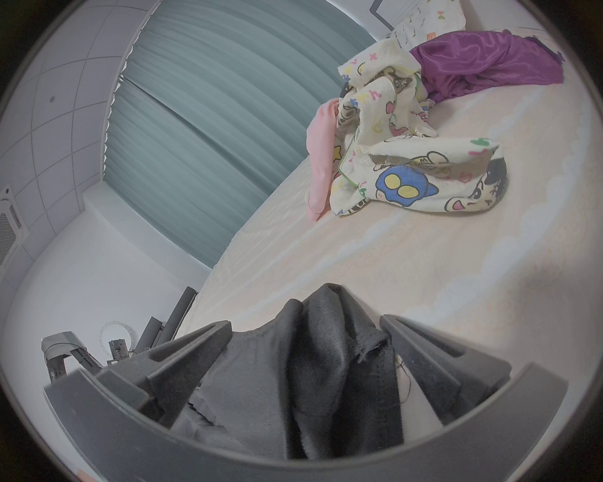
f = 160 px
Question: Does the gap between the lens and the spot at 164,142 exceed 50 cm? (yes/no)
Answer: Yes

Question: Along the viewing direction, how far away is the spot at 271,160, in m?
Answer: 1.39 m

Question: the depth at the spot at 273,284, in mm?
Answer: 211 mm

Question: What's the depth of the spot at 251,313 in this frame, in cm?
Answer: 21 cm

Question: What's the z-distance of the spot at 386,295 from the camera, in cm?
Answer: 9 cm

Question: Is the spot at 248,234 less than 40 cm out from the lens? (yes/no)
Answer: No

